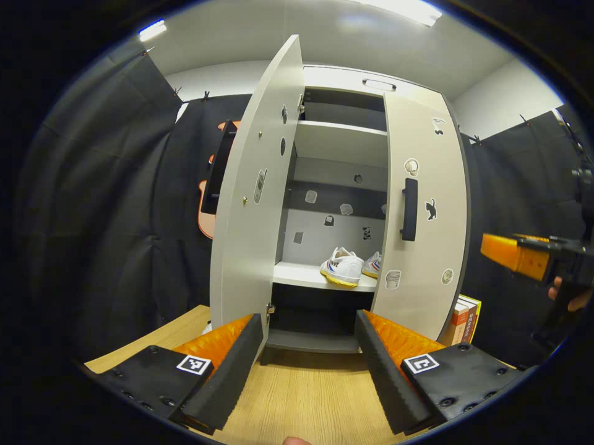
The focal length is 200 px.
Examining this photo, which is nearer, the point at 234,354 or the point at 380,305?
the point at 234,354

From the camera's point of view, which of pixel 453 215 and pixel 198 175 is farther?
pixel 198 175

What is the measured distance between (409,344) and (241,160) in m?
0.23

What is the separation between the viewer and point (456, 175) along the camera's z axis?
377 millimetres

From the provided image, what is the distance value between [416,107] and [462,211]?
0.34 metres

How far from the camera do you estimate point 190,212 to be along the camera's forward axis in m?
0.92

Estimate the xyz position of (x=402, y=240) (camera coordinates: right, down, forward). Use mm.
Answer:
(231, 45, 390)

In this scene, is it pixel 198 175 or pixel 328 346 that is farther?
pixel 198 175

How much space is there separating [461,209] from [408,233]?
0.20m

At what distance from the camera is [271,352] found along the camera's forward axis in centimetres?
53.7

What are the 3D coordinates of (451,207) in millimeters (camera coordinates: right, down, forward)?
(380, -44, 379)

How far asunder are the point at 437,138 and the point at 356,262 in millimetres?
428

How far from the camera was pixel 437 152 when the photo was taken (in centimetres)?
38.1

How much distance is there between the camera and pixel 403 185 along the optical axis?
0.39 m

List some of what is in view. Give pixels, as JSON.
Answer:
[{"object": "wooden worktop", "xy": [302, 396]}]

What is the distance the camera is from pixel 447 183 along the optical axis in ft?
1.25

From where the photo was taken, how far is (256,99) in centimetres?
20.2

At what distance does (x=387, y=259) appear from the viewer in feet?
1.29
